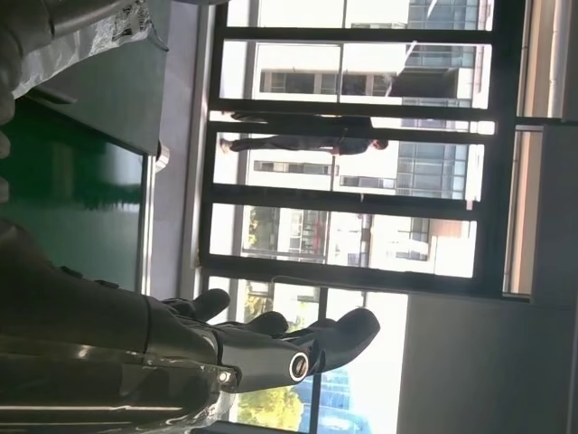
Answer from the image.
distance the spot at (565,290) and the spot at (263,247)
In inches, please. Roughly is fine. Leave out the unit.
77
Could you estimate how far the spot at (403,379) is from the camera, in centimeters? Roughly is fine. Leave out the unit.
262
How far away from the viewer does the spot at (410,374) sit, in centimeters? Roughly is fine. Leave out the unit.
261
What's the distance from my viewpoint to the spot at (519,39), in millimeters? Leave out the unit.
2632
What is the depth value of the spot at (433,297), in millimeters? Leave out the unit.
2615
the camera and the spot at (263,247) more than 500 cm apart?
no
